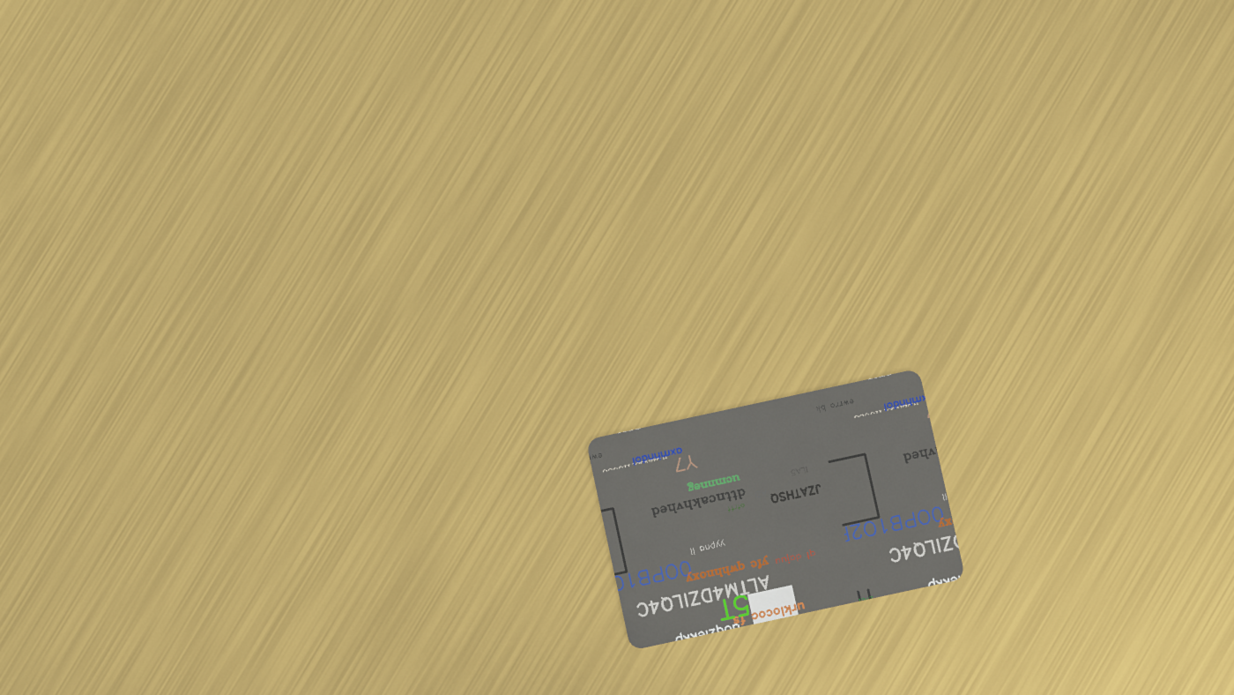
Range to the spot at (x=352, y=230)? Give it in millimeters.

674 mm

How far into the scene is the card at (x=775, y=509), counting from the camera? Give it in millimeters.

668 mm

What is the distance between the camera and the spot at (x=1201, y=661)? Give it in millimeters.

666 mm

